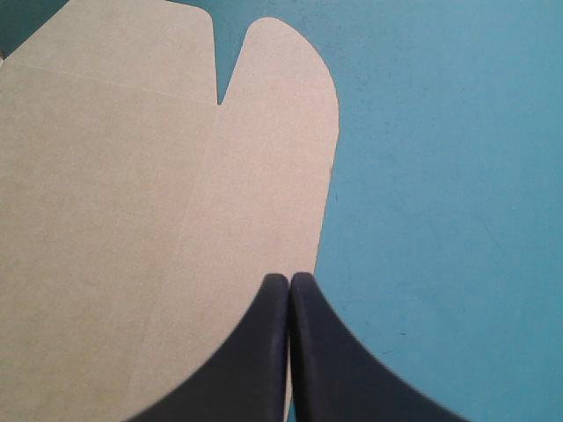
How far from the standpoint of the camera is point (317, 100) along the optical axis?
0.367 m

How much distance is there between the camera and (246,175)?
0.336 meters

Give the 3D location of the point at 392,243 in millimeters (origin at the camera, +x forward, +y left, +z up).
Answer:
(324, -83, -40)

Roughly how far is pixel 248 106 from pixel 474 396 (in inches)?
10.48

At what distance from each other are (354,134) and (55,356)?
0.870 ft

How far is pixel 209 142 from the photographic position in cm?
34.3

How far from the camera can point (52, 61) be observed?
36.1 cm

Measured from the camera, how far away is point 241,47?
0.381m

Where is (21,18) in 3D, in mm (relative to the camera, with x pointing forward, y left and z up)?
(375, 222, 148)

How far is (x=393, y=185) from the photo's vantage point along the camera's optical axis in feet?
1.125

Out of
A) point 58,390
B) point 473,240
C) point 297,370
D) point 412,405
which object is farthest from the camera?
point 473,240

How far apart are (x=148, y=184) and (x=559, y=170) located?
32.9cm

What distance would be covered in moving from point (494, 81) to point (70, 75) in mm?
363

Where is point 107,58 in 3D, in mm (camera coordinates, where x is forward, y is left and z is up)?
(366, 144, 111)

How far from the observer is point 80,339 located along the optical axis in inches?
11.11

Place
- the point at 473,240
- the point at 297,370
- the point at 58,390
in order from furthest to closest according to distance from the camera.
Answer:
1. the point at 473,240
2. the point at 58,390
3. the point at 297,370

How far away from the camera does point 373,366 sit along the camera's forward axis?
0.076m

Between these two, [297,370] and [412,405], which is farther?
[297,370]

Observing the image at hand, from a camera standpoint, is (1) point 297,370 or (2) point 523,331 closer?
(1) point 297,370

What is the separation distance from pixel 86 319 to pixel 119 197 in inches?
3.42

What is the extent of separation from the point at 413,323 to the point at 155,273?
0.182 m

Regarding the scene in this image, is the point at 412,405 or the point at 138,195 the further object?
the point at 138,195

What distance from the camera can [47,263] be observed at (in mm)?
299
